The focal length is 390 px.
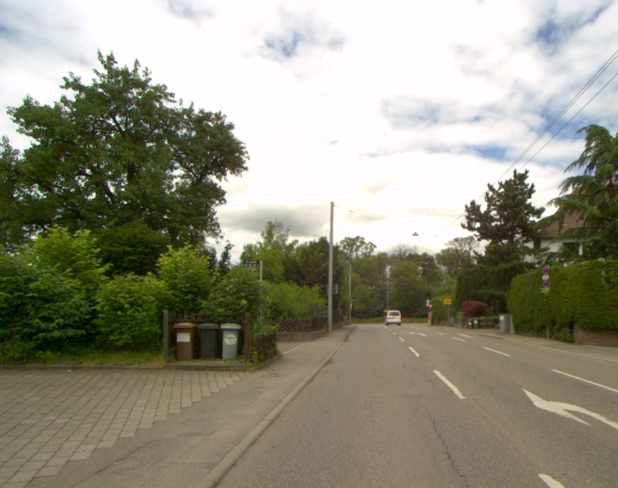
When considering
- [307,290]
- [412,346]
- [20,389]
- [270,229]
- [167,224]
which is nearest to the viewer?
[20,389]

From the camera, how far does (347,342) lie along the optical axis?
19.3 m

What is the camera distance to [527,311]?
66.1 ft

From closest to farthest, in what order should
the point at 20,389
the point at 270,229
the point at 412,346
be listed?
the point at 20,389, the point at 412,346, the point at 270,229

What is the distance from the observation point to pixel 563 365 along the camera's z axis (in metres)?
9.62

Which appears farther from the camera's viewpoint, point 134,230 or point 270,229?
point 270,229

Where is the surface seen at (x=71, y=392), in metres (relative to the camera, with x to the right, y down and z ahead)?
(-4.17, 2.72, 7.48)

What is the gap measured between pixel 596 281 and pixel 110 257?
18663mm

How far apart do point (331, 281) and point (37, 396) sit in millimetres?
19316

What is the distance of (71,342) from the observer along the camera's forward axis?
9.17 metres

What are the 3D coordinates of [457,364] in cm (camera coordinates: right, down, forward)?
(419, 334, 1005)

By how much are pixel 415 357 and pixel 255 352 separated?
544 cm

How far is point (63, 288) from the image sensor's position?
963cm

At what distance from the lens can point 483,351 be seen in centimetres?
1311

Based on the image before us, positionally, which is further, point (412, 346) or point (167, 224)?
point (167, 224)

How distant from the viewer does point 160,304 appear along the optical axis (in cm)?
1086

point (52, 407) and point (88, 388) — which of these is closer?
point (52, 407)

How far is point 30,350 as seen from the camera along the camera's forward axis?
877 cm

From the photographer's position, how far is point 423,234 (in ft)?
89.1

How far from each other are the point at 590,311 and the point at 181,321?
15467mm

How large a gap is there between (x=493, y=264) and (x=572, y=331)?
14.8 metres

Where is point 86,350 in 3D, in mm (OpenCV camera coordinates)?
(-5139, 2595, 9962)

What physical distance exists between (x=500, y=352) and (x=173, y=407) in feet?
36.6
